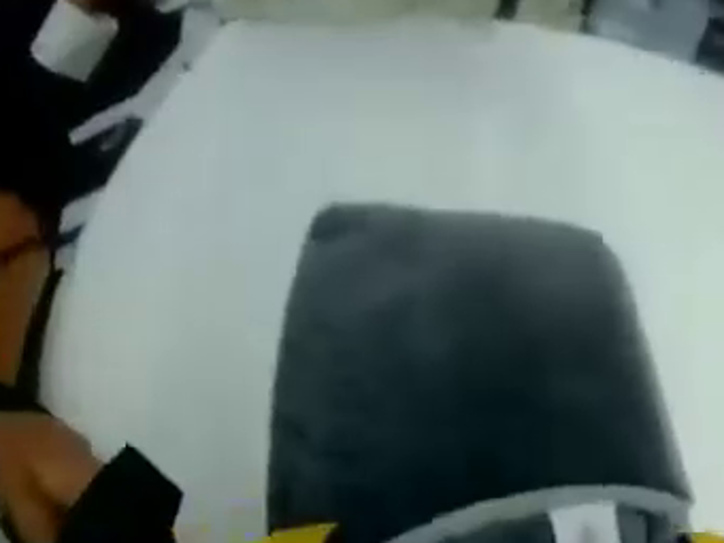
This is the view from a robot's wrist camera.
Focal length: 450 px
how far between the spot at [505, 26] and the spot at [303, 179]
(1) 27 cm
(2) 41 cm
2

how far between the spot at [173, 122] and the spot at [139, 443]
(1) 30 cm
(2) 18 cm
1

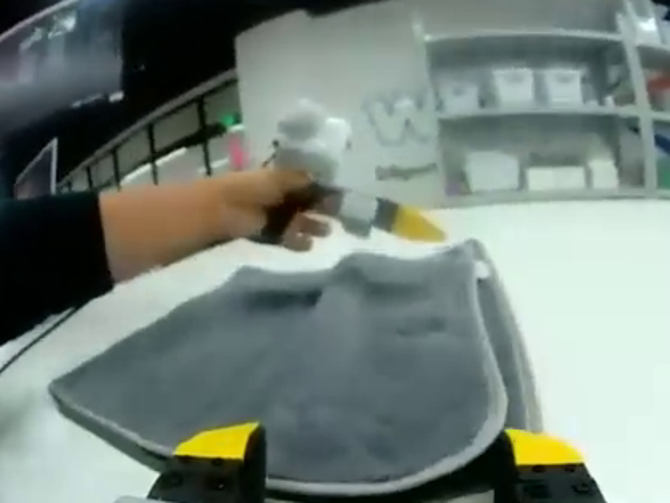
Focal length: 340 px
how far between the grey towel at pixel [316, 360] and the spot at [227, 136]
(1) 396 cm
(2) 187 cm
1

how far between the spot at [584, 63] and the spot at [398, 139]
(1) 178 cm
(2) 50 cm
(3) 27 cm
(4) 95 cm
1

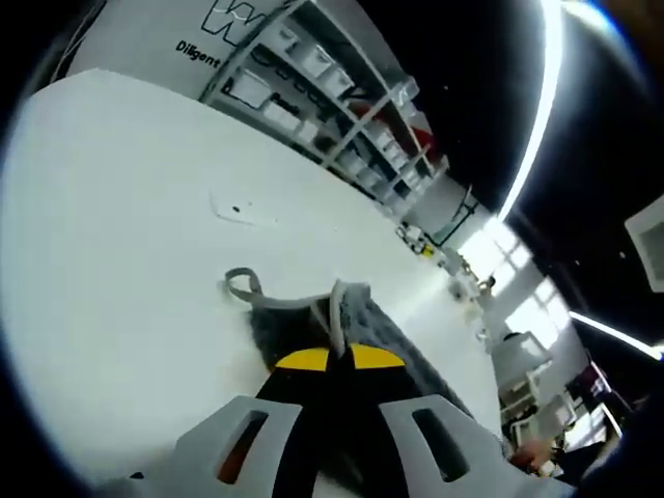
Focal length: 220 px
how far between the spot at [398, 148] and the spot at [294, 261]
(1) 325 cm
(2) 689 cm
1

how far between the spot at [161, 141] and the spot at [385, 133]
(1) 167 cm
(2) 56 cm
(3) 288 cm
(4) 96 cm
3

